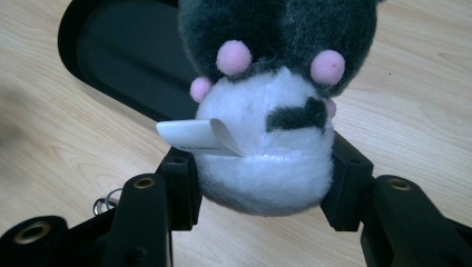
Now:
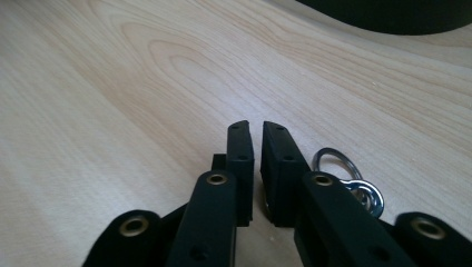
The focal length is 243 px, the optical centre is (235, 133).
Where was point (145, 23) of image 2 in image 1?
[89, 162]
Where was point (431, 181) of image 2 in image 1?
[233, 236]
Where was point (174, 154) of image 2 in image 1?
hidden
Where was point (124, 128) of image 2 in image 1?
hidden
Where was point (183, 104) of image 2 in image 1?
hidden
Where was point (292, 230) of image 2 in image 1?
on the gripper
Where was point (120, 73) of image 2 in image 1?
[87, 201]
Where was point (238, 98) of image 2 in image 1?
hidden
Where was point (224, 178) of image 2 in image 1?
on the gripper
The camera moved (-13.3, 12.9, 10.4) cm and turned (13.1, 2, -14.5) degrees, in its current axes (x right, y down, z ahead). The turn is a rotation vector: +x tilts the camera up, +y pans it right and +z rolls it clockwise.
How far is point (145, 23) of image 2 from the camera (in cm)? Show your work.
In image 1: (89, 162)
Lens distortion: small
With the camera's turn undone = (89, 162) rotated by (-13.1, -2, 14.5) degrees = (61, 180)
Shift in y = 180 - 23 = 157 px
Pixels from centre = 180 - 133 = 47 px
Depth = (focal length * move down - pixels from centre * move ahead) / shift = (243 * 12.9 - 47 * 10.4) / 157 = (3134.7 - 488.8) / 157 = 2645.9 / 157 = 16.9 cm
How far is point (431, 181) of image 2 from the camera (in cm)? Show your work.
In image 1: (233, 236)
Lens distortion: small
With the camera's turn undone = (233, 236) rotated by (-13.1, -2, 14.5) degrees = (187, 304)
Shift in x = 187 - 431 = -244 px
Pixels from centre = 187 - 235 = -48 px
Depth = (focal length * move right - pixels from centre * move ahead) / shift = (243 * (-13.3) - (-48) * 10.4) / (-244) = (-3231.9 - (-499.2)) / (-244) = -2732.7 / (-244) = 11.2 cm
